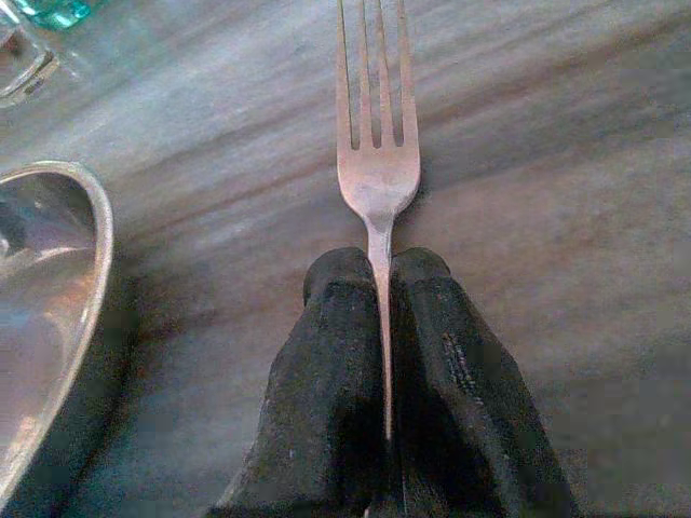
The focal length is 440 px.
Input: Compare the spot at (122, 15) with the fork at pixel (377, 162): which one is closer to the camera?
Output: The closer one is the fork at pixel (377, 162).
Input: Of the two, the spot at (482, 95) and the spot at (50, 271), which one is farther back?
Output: The spot at (50, 271) is further.
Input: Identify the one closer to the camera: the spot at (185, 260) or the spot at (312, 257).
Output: I'd say the spot at (312, 257).
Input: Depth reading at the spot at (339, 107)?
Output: The spot at (339, 107) sits about 0.141 metres away.
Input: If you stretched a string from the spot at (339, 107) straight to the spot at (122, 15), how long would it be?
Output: Estimated: 0.243 metres.
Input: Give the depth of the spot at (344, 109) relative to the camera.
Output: Maybe 0.141 metres.
